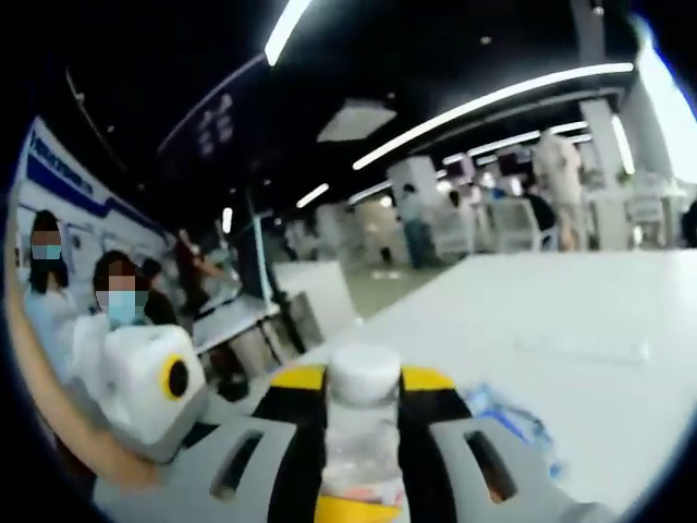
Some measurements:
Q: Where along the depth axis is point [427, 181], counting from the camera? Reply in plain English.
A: It's about 200.8 inches away.
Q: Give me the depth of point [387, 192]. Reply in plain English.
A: Point [387, 192] sits about 204.4 inches away.
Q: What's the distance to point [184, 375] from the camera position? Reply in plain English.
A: Somewhere near 3.5 inches.
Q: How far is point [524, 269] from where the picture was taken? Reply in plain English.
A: Depth: 26.5 inches.
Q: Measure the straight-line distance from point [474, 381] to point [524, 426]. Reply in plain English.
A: The distance is about 5.5 inches.
